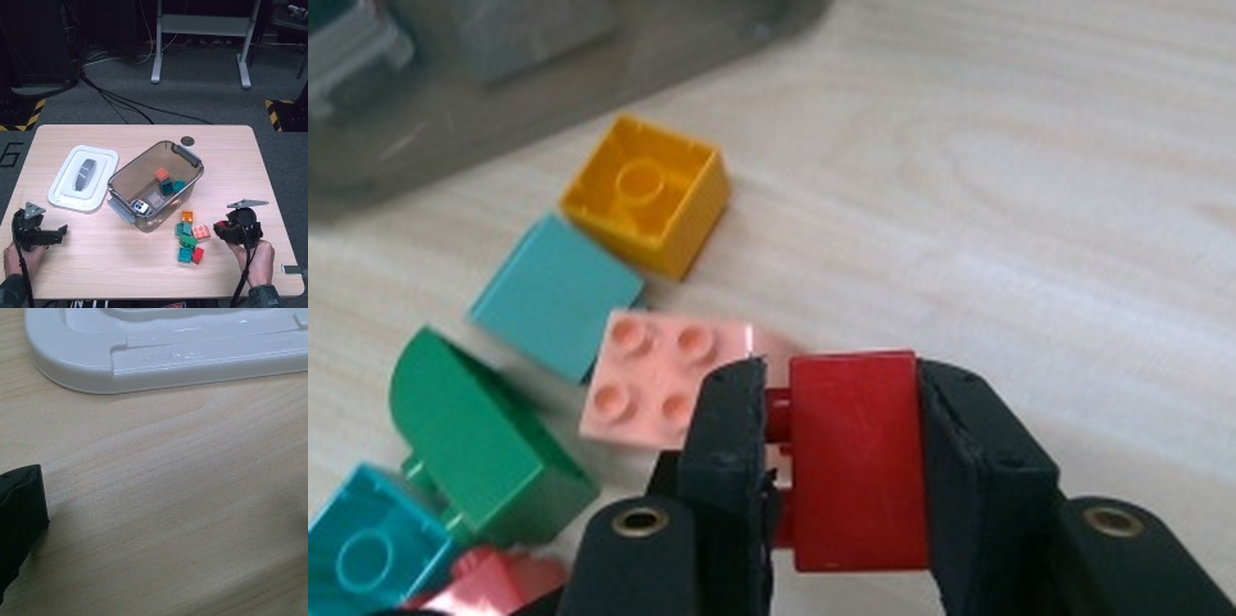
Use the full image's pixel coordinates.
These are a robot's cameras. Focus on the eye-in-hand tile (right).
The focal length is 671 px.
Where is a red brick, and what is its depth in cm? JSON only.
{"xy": [857, 457], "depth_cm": 10.0}
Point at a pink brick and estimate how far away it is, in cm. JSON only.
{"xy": [657, 374], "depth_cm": 15.3}
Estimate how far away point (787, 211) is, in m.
0.188
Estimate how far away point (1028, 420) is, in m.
0.161
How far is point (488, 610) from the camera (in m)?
0.115
